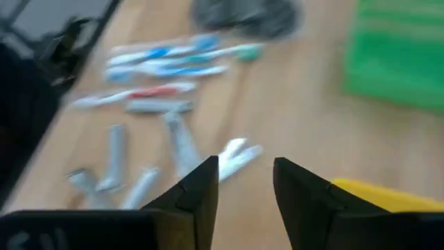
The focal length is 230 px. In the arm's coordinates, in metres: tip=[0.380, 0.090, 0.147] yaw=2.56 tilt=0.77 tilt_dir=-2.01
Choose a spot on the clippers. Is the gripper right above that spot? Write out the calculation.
Clippers: pixel (174, 139)
Where the gripper would land: (250, 196)
Gap right in the picture: about -0.087 m
Gap up in the picture: about 0.065 m
Picture right, in the arm's axes = (cos(yaw), sin(yaw)) = (cos(2.56), sin(2.56)) = (-0.836, 0.549)
Picture up, in the arm's axes = (-sin(yaw), cos(yaw)) = (-0.549, -0.836)
Move = gap right * picture right + gap up * picture up = -0.087 * (-0.836, 0.549) + 0.065 * (-0.549, -0.836) = (0.037, -0.102) m
Target = tip + move = (0.380, 0.090) + (0.037, -0.102) = (0.417, -0.012) m
Length of the move = sqrt(0.037^2 + (-0.102)^2) = 0.109 m
Lined up (within 0.02 m)? 0.109 >= 0.02, so no
